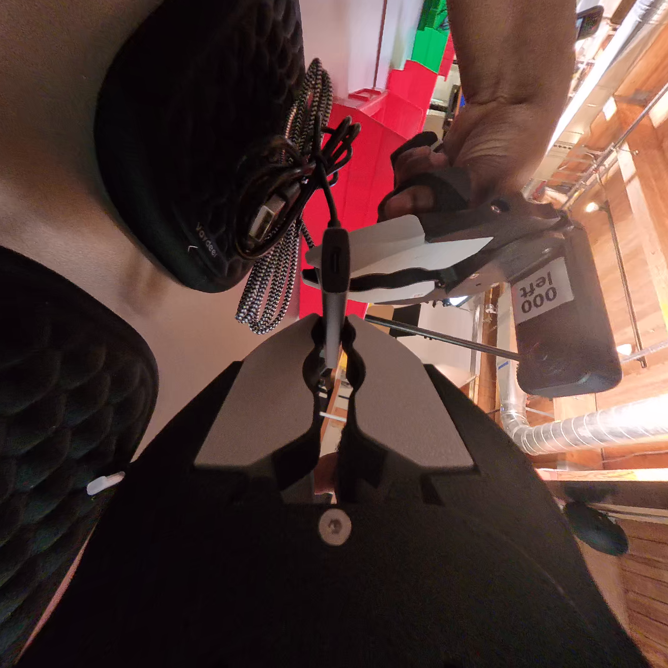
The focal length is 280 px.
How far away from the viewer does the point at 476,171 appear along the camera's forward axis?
153 millimetres

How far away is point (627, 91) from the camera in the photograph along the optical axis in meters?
3.583

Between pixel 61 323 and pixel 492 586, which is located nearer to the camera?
pixel 492 586

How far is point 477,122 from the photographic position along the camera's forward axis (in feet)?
0.534

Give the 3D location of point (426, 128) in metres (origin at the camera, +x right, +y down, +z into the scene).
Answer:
(1.375, -3.047, 4.156)

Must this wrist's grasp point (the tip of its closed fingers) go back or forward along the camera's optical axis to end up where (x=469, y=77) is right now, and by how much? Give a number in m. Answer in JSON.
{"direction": "forward", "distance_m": 0.021}

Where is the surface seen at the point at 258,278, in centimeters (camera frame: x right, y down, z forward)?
(-3.8, -2.8, 14.1)

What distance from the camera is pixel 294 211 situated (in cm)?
11.8

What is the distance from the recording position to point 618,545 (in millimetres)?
2100

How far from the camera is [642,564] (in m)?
2.260

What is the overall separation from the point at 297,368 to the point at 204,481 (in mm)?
41

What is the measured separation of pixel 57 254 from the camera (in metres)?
0.101

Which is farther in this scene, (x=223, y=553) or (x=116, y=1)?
(x=116, y=1)

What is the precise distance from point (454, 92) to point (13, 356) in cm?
527.8

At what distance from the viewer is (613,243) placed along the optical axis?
335.1 centimetres

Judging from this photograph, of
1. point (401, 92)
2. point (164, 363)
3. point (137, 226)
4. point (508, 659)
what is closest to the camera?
point (508, 659)

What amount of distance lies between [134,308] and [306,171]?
0.357 ft

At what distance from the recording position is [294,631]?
0.039 meters

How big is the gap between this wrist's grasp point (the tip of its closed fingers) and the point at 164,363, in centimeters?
11.1

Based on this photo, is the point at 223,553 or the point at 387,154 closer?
the point at 223,553

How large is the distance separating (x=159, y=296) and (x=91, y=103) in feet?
0.272

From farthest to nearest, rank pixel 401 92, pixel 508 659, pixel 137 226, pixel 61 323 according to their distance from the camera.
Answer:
pixel 401 92 > pixel 137 226 > pixel 61 323 > pixel 508 659

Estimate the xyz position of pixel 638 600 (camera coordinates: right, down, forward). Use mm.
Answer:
(2408, 2103, 2213)

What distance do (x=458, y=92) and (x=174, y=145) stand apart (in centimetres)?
515.5

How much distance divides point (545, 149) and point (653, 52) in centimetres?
577.4

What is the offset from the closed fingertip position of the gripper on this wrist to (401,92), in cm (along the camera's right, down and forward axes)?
(15.5, -54.6, 49.8)

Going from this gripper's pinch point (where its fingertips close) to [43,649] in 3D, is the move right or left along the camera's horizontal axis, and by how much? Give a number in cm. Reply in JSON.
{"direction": "left", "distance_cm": 4.1}
